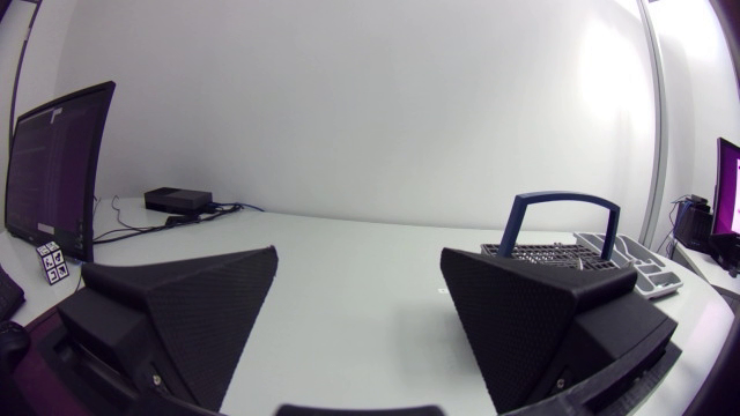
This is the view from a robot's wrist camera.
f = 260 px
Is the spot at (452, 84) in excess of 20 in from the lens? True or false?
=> true
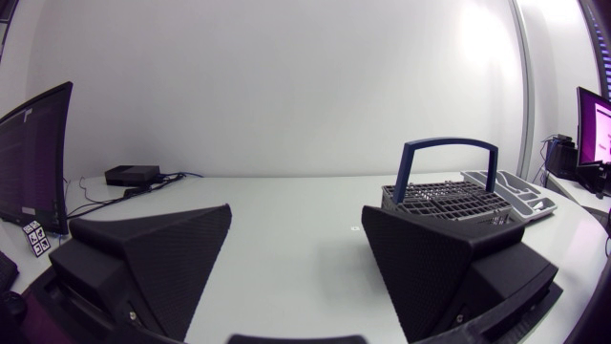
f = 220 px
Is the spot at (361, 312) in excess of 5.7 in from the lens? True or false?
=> true
